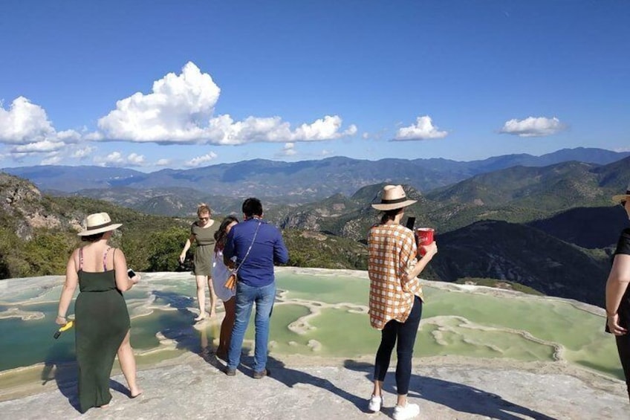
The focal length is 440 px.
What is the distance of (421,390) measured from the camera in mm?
4738

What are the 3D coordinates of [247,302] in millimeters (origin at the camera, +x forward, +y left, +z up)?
(4914, 751, -1037)

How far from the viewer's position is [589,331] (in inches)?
295

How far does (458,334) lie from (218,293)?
4.13 m

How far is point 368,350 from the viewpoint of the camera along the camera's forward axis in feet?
21.6

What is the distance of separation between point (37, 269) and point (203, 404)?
2136 centimetres

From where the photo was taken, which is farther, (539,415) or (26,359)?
(26,359)

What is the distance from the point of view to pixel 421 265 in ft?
12.2

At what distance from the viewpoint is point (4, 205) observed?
60.5 meters

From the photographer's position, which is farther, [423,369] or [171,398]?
[423,369]

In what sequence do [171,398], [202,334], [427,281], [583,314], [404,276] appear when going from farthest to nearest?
1. [427,281]
2. [583,314]
3. [202,334]
4. [171,398]
5. [404,276]

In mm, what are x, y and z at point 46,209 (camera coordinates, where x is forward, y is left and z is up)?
(69625, 42489, 118)

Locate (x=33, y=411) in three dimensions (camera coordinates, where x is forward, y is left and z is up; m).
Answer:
(4.24, 2.72, -1.94)

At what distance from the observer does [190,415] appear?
163 inches

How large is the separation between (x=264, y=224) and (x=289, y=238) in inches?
2714

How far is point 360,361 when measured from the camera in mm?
5977

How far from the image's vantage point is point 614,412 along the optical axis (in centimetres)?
417

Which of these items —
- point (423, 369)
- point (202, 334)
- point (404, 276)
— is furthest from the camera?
point (202, 334)

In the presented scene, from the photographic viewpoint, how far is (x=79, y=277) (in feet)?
13.2

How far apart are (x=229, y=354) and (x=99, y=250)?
194 cm

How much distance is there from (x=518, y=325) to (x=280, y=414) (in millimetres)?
5475

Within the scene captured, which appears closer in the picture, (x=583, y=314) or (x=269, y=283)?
(x=269, y=283)

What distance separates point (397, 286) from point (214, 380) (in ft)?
8.28
